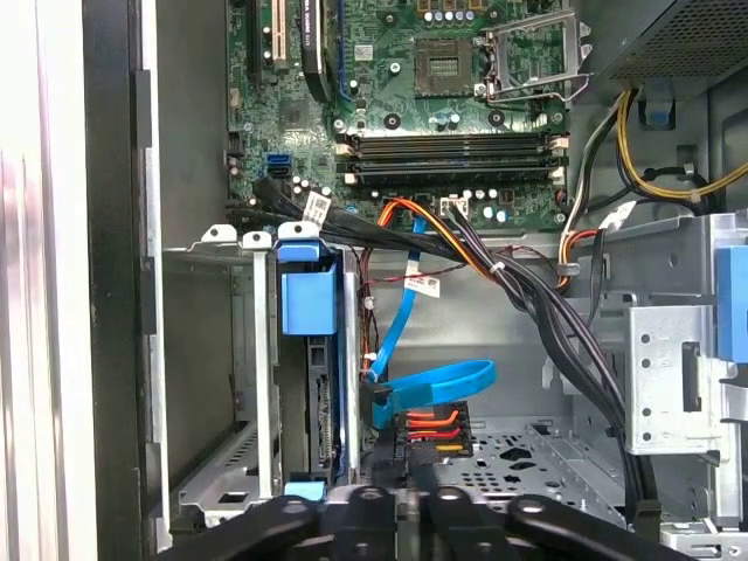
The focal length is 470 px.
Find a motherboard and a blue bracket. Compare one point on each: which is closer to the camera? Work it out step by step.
Motherboard: pixel (367, 102), depth ≈ 33.6 cm
Blue bracket: pixel (731, 260), depth ≈ 17.8 cm
Compare the depths: 17.8 < 33.6
Answer: blue bracket
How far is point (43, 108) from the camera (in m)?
0.363
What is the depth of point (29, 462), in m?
0.365
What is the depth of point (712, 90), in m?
0.335
